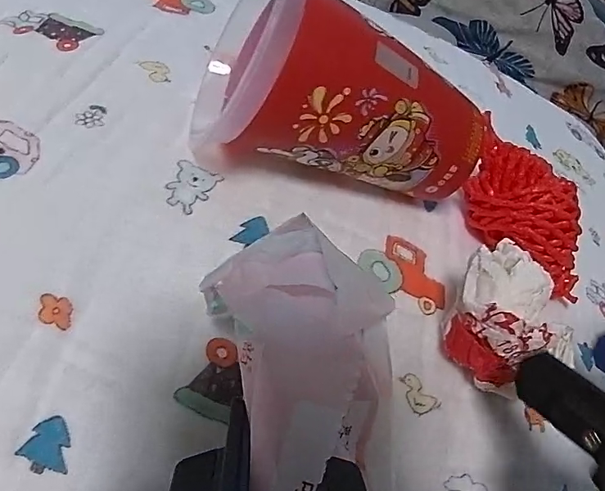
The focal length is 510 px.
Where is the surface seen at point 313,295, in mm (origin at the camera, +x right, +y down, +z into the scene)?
(2, 11, 109)

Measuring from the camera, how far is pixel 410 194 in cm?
23.2

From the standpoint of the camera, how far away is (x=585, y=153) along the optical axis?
40.2 cm

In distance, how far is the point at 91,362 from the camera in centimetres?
14.5

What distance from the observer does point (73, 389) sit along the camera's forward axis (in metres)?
0.137

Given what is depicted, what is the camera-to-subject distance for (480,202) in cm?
24.2

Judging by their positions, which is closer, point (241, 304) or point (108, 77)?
point (241, 304)

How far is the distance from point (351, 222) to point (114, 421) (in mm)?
133

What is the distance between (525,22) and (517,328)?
96.1 centimetres

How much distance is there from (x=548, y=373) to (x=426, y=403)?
5.6 cm

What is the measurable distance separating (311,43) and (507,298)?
0.374 ft

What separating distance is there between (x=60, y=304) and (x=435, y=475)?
0.147 meters

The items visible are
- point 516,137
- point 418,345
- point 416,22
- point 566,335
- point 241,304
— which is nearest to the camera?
point 241,304

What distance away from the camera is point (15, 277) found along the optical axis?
14.9 centimetres

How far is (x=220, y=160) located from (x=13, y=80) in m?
0.107

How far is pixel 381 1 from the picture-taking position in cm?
101.4

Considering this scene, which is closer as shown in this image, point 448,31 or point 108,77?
point 108,77

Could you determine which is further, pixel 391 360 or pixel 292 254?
pixel 391 360

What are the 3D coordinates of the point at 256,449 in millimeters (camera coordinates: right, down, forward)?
(-9, 40, 92)

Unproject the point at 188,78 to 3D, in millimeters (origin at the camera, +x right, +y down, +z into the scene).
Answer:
(-56, -85, 240)

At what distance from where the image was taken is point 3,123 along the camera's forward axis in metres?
0.182

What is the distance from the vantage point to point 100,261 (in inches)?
6.52

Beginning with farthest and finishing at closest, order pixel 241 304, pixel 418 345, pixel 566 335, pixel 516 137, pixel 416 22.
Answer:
pixel 416 22 → pixel 516 137 → pixel 418 345 → pixel 566 335 → pixel 241 304
